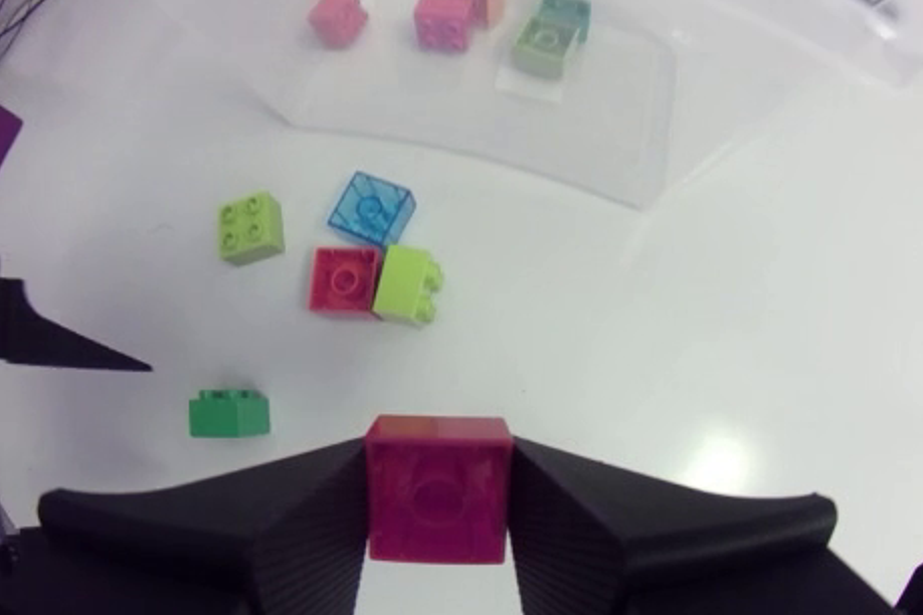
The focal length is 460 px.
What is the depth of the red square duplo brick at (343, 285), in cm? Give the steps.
Real size ≈ 3.2 cm
Opposite edges: (341, 314), (348, 248)
Size in the image = sqrt((348 - 341)^2 + (314 - 248)^2) = 66 px
Depth = focal length * real size / size in the image = 460 * 3.2 / 66 = 22.3 cm
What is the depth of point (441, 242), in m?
0.232
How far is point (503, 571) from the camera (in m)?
0.202
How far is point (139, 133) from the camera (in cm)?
27.4
